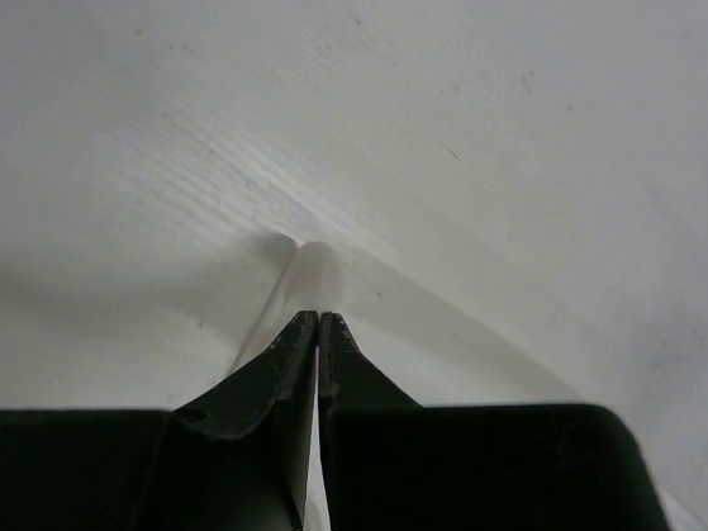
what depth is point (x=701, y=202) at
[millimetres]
Its depth is about 412 millimetres.
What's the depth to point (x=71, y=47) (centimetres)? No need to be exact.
About 15 centimetres.
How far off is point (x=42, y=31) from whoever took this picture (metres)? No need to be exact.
I'd say 0.14 metres.
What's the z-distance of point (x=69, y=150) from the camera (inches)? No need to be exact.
Roughly 6 inches from the viewpoint.
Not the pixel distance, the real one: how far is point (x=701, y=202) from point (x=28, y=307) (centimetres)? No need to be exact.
About 47 centimetres.
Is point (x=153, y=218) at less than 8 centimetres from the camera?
no
